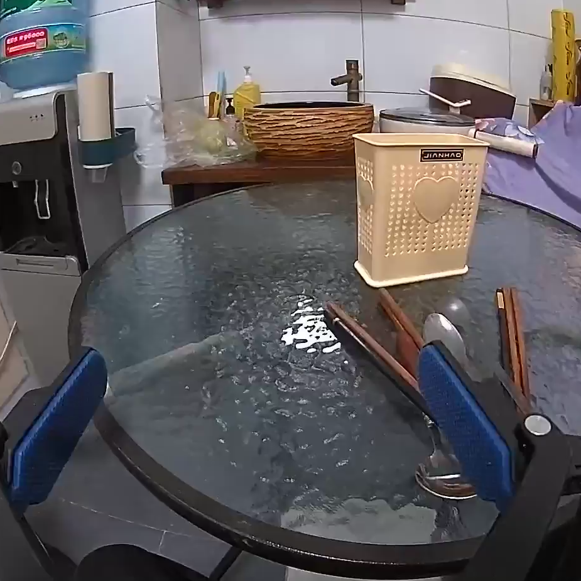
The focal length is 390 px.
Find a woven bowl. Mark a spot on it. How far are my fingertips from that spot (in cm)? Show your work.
Where the fingertips would meet: pixel (262, 335), depth ≈ 13.1 cm
Woven bowl: pixel (283, 129), depth ≈ 98.6 cm
Forward = object depth - fingertip depth = 98.6 - 13.1 = 85.5 cm
Right of the fingertips ≈ 5.3 cm
Down from the fingertips ≈ -31.4 cm
Total distance = √(forward² + right² + down²) = √(85.5² + 5.3² + (-31.4)²) = 91.2 cm
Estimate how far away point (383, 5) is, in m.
1.170
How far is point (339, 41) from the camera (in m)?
1.248
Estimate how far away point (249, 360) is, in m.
0.311
